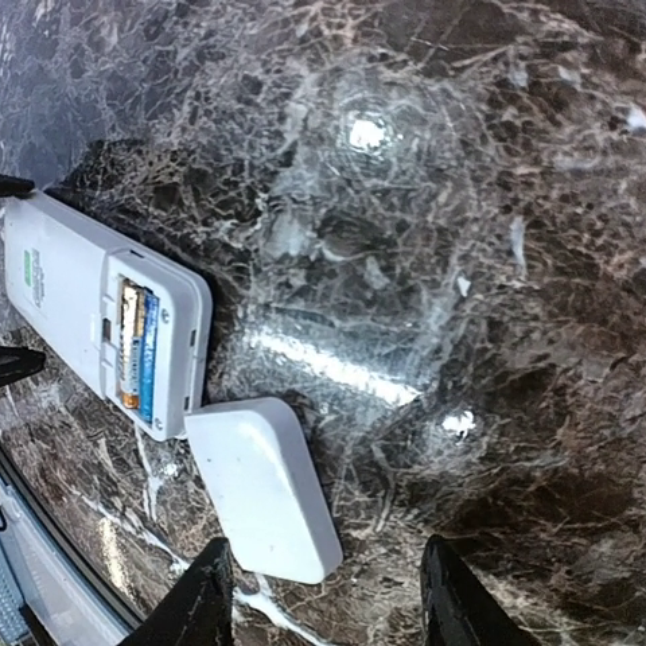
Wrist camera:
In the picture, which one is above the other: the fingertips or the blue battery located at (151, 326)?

the blue battery located at (151, 326)

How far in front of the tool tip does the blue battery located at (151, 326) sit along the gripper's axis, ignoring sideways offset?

4.7 centimetres

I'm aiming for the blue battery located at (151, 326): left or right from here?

left

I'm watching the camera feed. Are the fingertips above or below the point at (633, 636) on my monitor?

above

